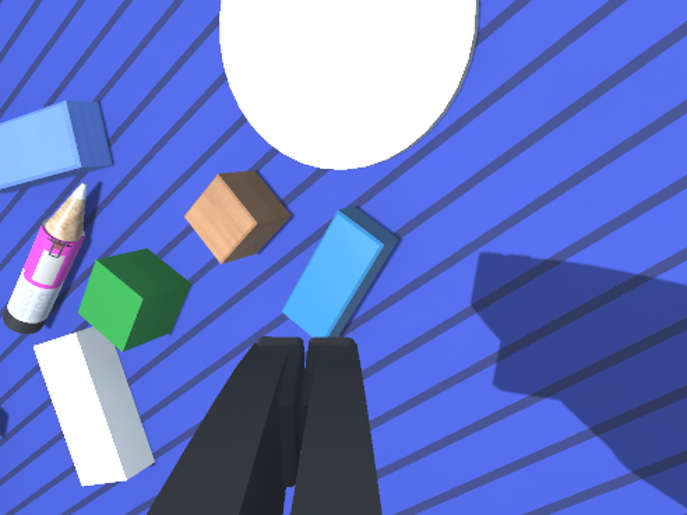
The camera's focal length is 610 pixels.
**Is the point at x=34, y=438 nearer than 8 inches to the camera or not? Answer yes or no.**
No.

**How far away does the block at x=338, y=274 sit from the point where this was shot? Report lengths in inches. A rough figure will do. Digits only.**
9

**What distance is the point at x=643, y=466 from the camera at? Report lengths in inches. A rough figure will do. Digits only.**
8

